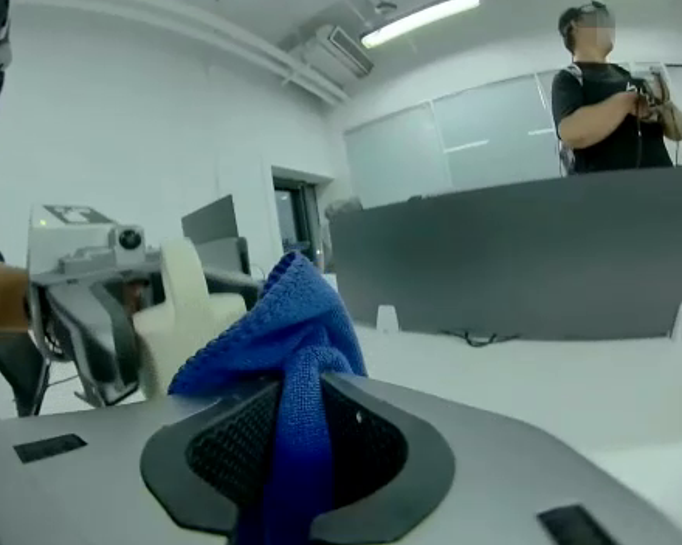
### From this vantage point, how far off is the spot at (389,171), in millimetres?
2681 millimetres.

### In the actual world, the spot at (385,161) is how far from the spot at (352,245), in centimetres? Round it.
259 centimetres.

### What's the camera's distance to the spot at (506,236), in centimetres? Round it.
33 centimetres.

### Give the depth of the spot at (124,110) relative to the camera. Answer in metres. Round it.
0.97 metres.

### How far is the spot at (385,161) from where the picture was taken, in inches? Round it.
105 inches.

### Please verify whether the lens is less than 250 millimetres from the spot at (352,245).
No.

